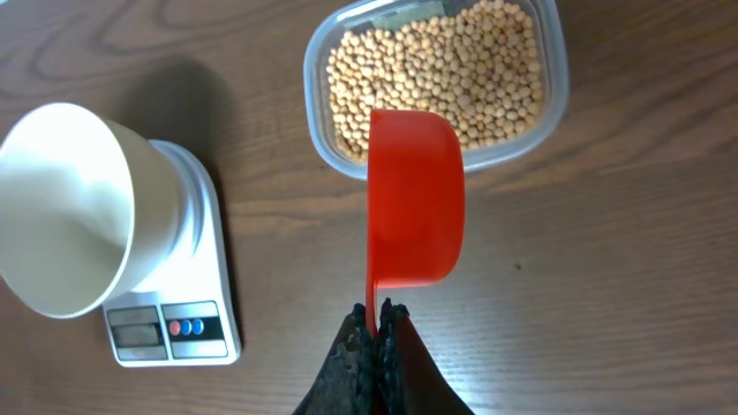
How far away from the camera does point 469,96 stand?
23.9cm

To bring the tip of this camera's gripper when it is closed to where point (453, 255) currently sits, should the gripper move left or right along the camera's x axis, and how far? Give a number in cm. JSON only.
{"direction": "right", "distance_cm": 2.4}

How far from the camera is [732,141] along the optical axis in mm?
236

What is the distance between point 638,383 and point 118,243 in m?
0.447

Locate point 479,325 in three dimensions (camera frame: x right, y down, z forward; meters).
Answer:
(0.087, 0.092, 0.285)

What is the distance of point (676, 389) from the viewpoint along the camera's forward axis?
244 mm

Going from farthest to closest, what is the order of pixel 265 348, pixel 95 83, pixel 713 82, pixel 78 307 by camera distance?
pixel 95 83, pixel 265 348, pixel 78 307, pixel 713 82

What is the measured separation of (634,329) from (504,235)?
0.342 ft

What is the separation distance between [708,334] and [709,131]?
0.131 m

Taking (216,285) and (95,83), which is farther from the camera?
(95,83)

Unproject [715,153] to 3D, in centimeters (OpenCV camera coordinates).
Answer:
(22.6, -3.3, 23.9)

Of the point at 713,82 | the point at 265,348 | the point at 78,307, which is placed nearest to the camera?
the point at 713,82

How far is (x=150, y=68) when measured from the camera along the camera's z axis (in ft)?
1.290

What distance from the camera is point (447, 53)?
242 mm

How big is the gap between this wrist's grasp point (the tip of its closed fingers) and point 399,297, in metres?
0.217

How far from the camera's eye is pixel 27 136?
0.308 metres

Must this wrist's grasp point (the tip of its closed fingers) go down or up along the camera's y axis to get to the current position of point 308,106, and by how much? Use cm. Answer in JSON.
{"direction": "up", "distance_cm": 10.1}

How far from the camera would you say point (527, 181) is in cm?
27.5

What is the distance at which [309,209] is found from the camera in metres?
0.332

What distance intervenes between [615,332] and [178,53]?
0.456 meters

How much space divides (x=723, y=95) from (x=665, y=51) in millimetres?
44

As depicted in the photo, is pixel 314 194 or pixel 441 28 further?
pixel 314 194

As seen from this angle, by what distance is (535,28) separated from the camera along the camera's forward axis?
0.218 meters

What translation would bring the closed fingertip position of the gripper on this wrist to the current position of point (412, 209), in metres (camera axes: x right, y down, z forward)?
(0.012, -0.034, 0.002)

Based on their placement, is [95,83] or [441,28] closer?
[441,28]

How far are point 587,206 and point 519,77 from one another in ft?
0.349

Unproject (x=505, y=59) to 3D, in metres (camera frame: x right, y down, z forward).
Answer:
(0.087, -0.091, 0.230)
